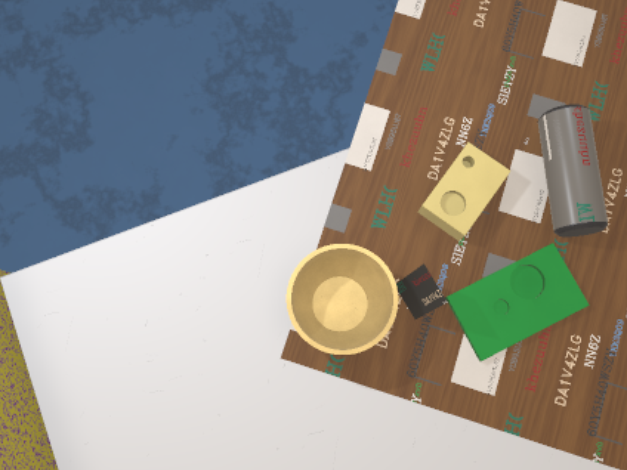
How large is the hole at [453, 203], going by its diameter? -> about 28 millimetres
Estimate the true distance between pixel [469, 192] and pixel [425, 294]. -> about 125 millimetres
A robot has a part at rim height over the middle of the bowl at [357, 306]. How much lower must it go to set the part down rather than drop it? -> about 50 millimetres
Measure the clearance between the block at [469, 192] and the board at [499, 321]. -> about 48 millimetres
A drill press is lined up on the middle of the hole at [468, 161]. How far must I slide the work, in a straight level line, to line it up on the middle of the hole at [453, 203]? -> about 49 millimetres
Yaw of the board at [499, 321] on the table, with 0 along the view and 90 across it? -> about 63°
